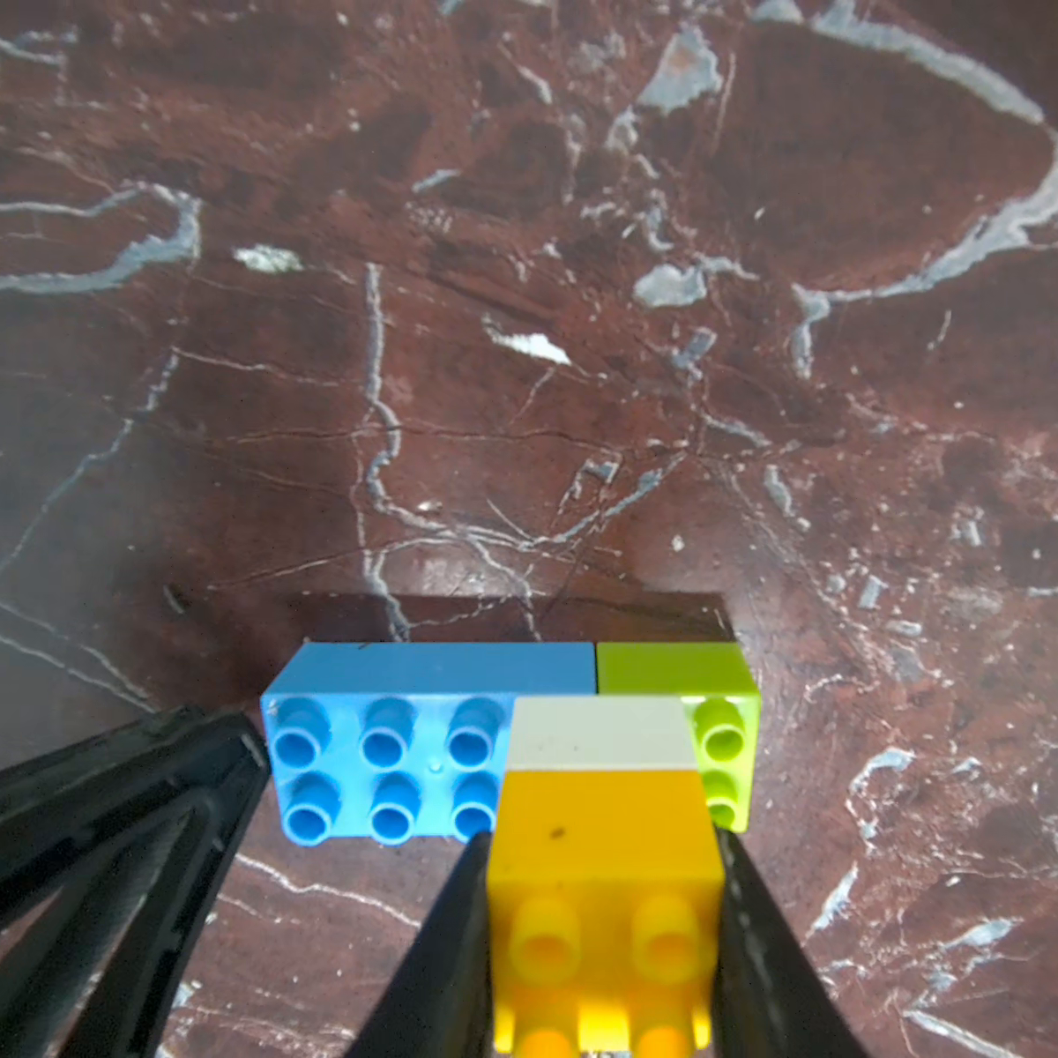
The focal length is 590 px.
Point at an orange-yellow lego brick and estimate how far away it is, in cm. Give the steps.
Location: (604, 853)
Edges: (490, 913), (718, 913)
Span in the image = 718 - 490 = 228 px
True span ~ 3.0 cm
Distance from the camera = focal length * true span / span in the image = 590 * 3.0 / 228 = 7.8 cm
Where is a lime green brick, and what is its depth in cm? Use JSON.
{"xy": [704, 674], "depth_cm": 12.0}
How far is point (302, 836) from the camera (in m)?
0.117
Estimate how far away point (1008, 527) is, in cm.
12.7
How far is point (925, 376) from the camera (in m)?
0.117
